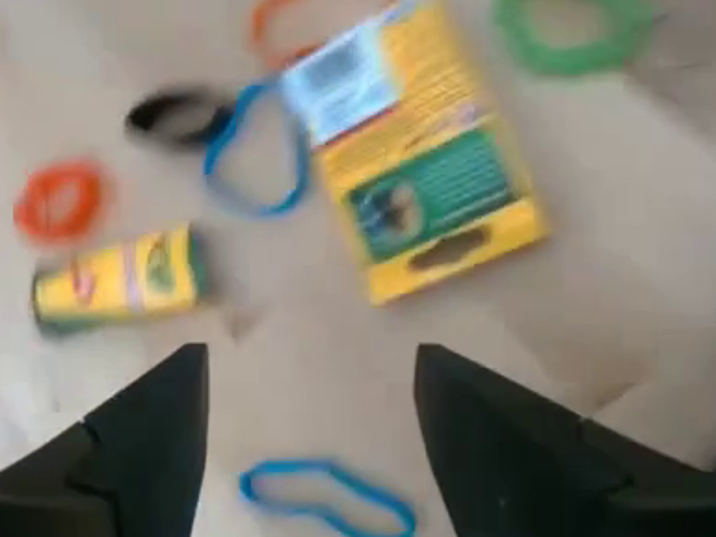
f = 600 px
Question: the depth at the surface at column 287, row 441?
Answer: 26.8 centimetres

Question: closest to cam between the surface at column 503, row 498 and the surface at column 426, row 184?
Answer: The surface at column 503, row 498

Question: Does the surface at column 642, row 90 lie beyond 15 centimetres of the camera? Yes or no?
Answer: Yes

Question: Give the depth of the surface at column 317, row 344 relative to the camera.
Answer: 26.6 centimetres

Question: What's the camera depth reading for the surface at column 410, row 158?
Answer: 24.7 centimetres

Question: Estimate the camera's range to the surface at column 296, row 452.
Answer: 26.6 centimetres

